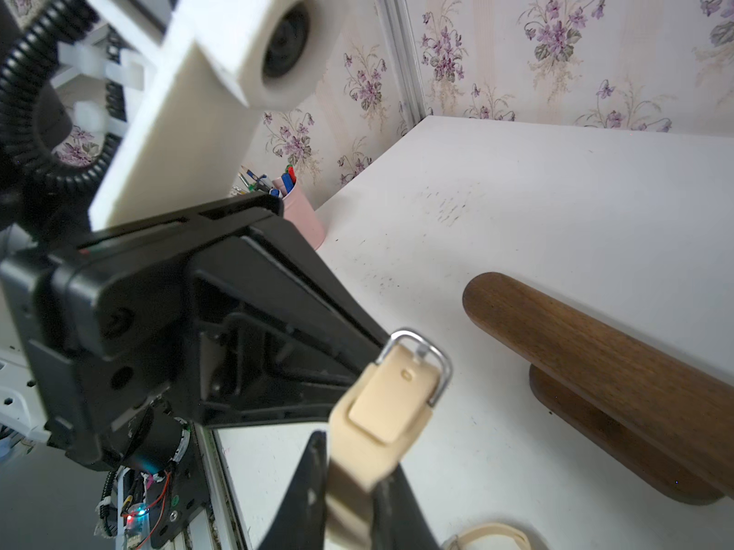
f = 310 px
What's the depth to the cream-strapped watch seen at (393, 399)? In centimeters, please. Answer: 7.7 centimeters
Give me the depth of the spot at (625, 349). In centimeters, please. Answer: 22.2 centimeters
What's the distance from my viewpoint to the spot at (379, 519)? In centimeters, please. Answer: 6.8 centimeters
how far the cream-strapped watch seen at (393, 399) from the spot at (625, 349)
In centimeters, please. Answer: 22.1 centimeters
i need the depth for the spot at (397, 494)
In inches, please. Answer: 2.7 inches
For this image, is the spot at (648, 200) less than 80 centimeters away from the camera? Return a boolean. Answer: true
